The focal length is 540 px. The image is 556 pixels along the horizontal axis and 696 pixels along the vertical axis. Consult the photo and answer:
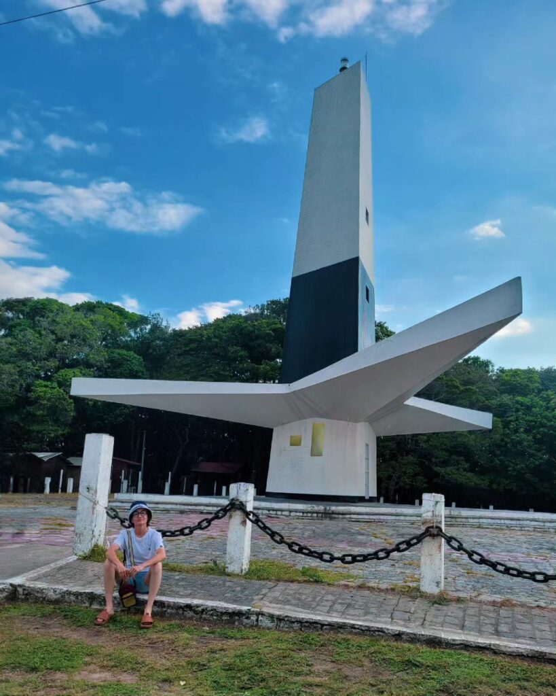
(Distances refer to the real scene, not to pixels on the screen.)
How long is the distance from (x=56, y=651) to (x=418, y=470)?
2236 cm

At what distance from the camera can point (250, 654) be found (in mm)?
3295

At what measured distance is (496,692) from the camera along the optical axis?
285cm

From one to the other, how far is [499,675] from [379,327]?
76.7 feet

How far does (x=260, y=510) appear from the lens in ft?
40.1

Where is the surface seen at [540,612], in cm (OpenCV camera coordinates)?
(206, 207, 423)

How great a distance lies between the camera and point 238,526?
16.9ft

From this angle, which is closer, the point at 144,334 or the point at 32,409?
the point at 32,409

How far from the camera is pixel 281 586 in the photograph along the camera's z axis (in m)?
4.68

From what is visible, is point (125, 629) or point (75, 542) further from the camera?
point (75, 542)

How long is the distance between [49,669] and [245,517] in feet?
7.64

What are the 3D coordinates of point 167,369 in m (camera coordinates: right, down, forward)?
(-5.63, 1.09, 27.53)

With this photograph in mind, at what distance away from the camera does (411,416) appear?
16375 millimetres

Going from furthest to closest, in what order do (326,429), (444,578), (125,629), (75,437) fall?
1. (75,437)
2. (326,429)
3. (444,578)
4. (125,629)

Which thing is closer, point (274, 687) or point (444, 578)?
point (274, 687)

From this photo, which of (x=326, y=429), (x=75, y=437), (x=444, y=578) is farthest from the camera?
(x=75, y=437)

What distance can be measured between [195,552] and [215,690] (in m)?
3.95

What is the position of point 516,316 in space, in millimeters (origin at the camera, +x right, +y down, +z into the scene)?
(3707, -491, 8414)

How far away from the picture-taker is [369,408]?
13.6m

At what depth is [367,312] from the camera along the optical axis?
49.6ft

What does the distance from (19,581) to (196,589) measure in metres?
1.48

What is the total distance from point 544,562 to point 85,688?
6.29 metres

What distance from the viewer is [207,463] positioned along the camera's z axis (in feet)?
89.7
